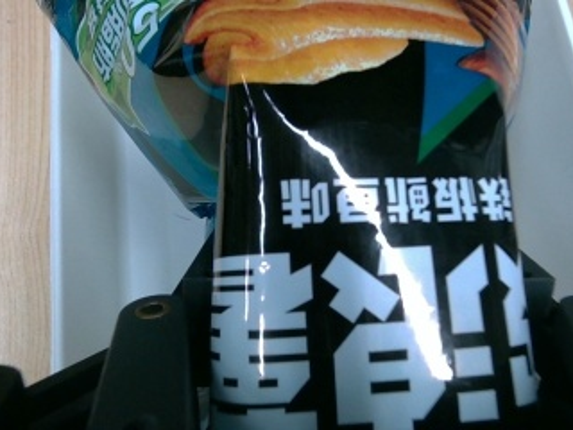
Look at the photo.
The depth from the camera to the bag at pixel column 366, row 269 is 61 millimetres.
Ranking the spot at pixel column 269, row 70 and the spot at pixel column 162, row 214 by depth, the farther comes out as the spot at pixel column 162, row 214.
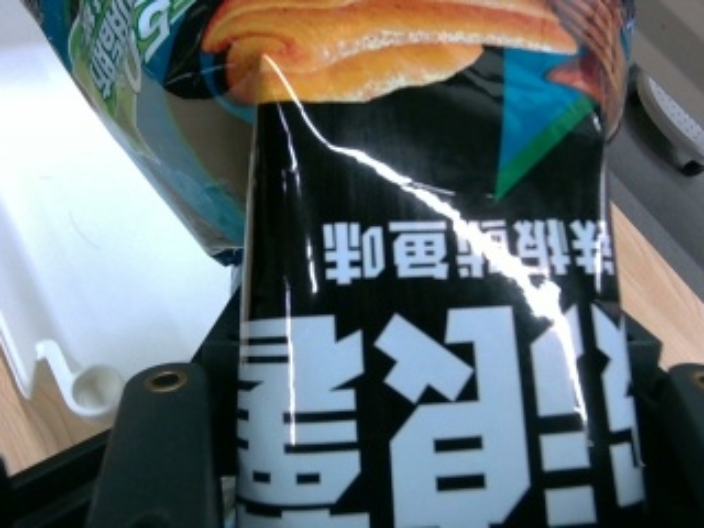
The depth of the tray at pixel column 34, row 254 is 273 millimetres.
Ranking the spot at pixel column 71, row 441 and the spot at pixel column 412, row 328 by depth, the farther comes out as the spot at pixel column 71, row 441.
